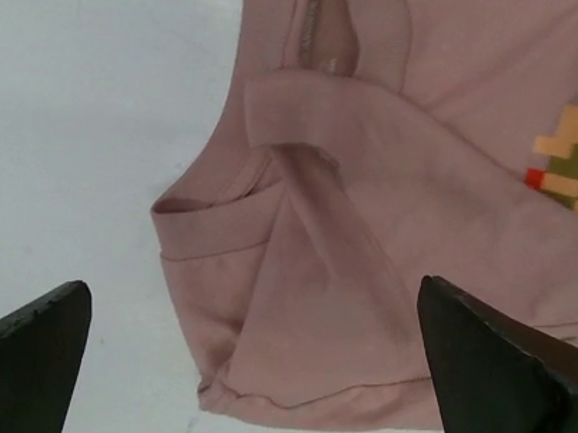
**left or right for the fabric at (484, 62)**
Right.

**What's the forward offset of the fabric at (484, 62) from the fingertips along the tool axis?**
Approx. 4.0 inches.

